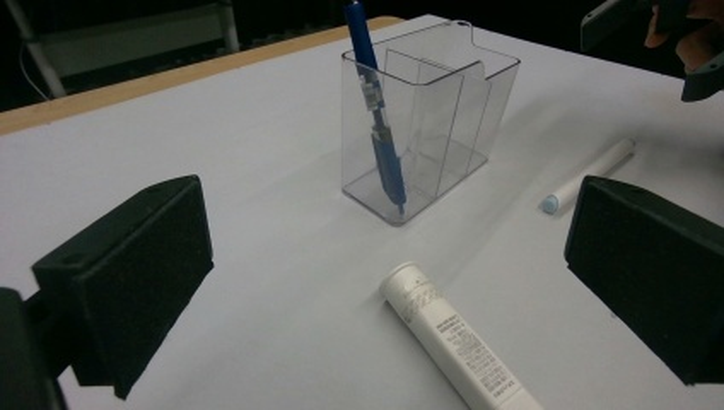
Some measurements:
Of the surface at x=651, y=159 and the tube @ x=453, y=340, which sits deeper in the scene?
The surface at x=651, y=159.
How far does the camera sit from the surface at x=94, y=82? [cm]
Approximately 152.0 cm.
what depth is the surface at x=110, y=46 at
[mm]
Approximately 1445 mm.
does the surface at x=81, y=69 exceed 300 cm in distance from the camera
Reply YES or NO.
NO.
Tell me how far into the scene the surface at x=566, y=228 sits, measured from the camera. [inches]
Approximately 10.4 in.
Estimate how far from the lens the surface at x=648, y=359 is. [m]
Approximately 0.192 m.
